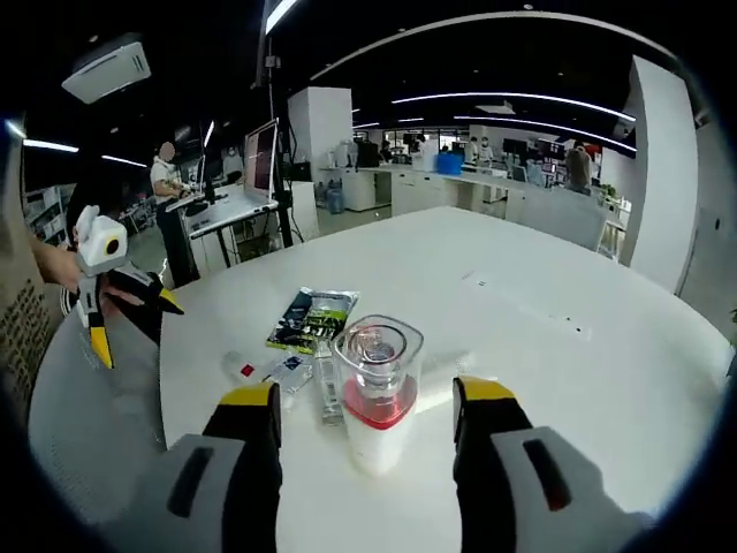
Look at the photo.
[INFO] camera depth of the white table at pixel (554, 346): 28.2 centimetres
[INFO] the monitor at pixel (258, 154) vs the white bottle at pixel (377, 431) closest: the white bottle
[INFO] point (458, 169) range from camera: 252.2 centimetres
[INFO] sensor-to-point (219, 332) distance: 35.5 centimetres
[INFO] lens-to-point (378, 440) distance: 12.7 centimetres
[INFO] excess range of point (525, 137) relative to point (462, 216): 270.2 centimetres
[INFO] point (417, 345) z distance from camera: 10.9 centimetres
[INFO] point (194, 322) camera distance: 37.5 centimetres
